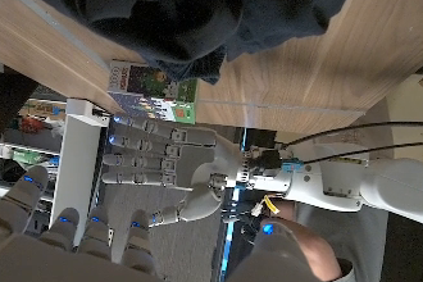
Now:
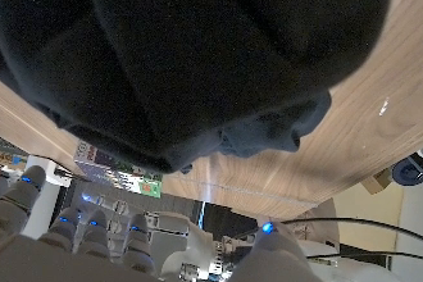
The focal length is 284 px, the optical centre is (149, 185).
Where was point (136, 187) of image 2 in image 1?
[170, 114]
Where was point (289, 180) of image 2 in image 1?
[329, 86]
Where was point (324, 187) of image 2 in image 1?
[370, 88]
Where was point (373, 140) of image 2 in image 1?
[421, 17]
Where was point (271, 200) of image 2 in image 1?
[312, 114]
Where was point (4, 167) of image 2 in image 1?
[46, 119]
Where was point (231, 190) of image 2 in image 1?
[269, 108]
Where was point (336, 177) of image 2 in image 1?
[381, 71]
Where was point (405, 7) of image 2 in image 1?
out of view
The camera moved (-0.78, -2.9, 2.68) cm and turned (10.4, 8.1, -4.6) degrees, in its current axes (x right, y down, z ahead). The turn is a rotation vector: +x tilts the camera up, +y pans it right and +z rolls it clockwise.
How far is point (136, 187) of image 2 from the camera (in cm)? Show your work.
Same point in image 1: (170, 114)
Lens distortion: small, but non-square pixels can throw off triangulation
Depth ≈ 52.8 cm
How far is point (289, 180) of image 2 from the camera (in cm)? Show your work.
Same point in image 1: (329, 86)
Lens distortion: small, but non-square pixels can throw off triangulation
Depth ≈ 45.6 cm
